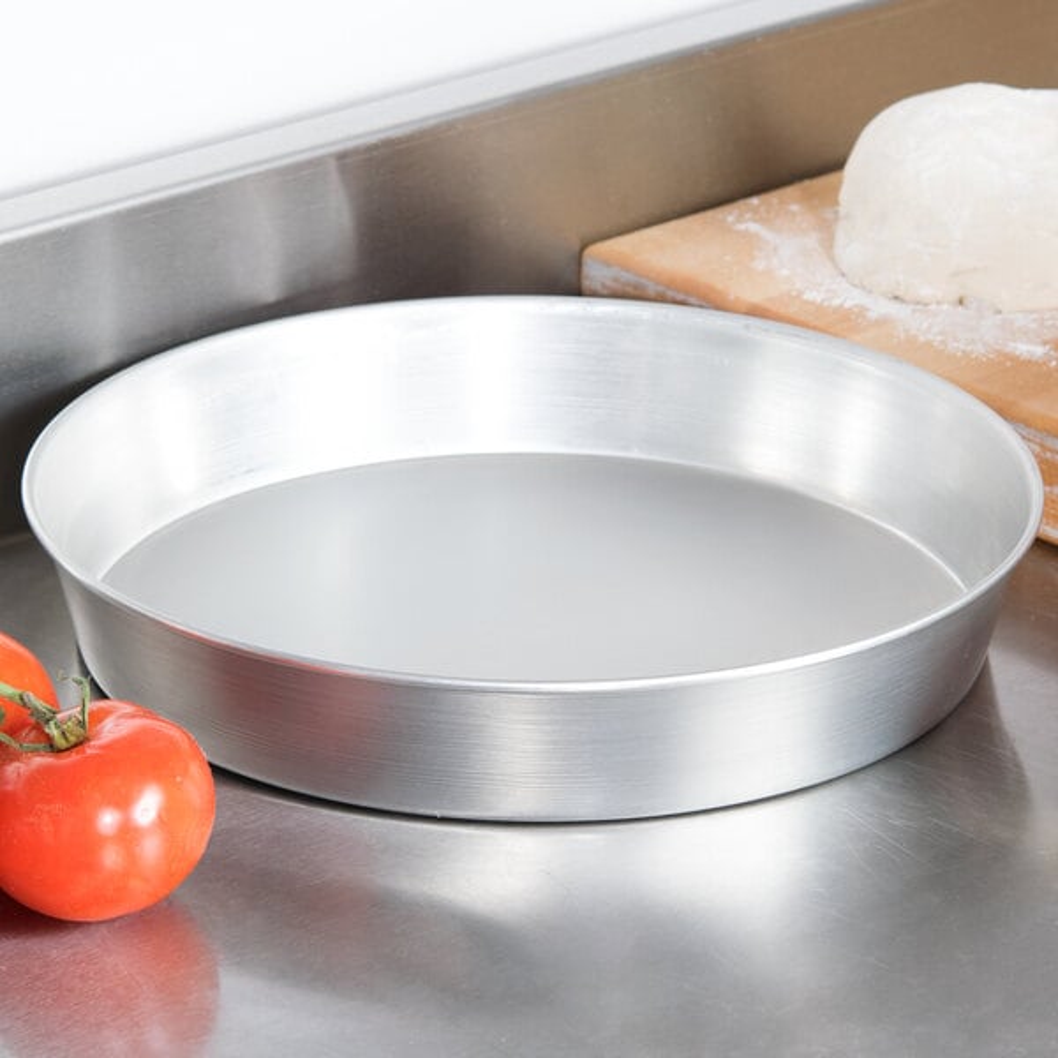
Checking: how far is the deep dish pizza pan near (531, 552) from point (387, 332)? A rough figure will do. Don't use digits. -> Eleven centimetres.
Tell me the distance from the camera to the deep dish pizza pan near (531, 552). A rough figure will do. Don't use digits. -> Ninety-five centimetres.
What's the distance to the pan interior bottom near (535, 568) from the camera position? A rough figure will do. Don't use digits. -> Ninety-four centimetres.
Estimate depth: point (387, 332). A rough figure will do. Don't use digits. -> One hundred one centimetres.
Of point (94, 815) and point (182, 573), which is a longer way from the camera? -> Point (182, 573).
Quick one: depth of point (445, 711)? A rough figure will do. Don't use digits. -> Seventy-eight centimetres.
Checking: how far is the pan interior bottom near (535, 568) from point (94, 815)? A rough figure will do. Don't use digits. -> Twenty-three centimetres.
